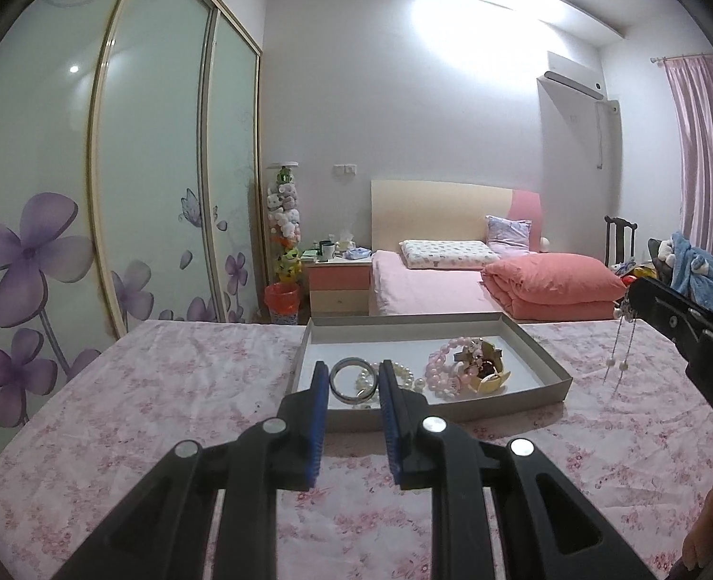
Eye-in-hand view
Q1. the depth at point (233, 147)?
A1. Looks like 162.1 cm.

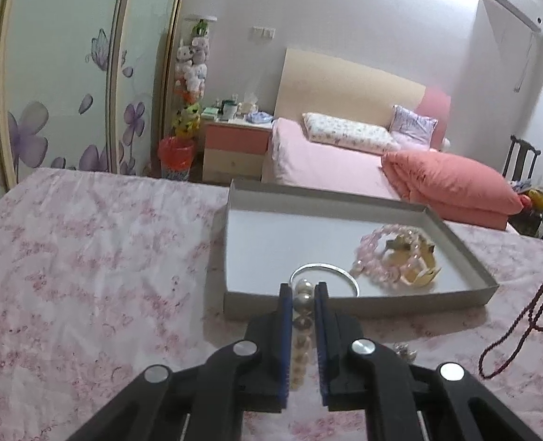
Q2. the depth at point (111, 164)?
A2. Looks like 138.8 cm.

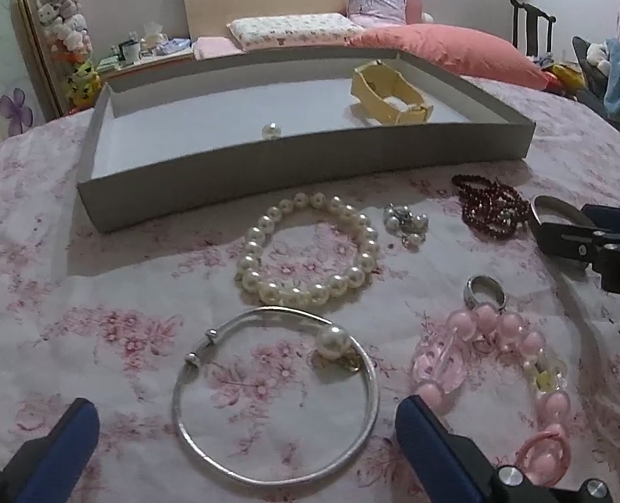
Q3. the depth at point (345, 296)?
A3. Looks like 15.1 cm.

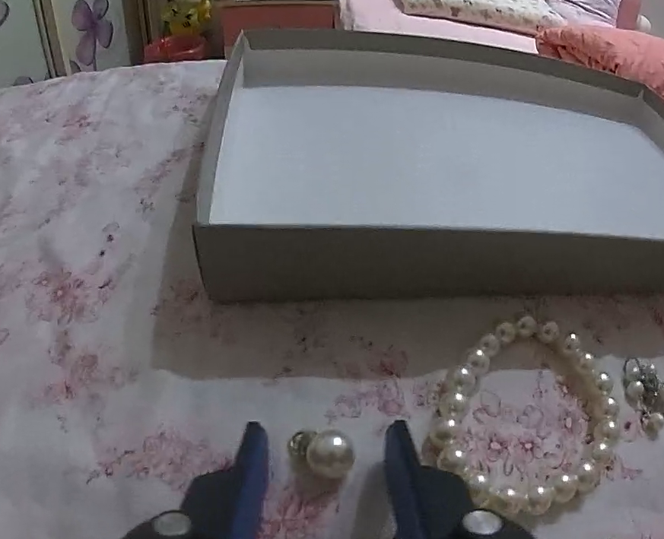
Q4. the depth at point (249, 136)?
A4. Looks like 23.6 cm.

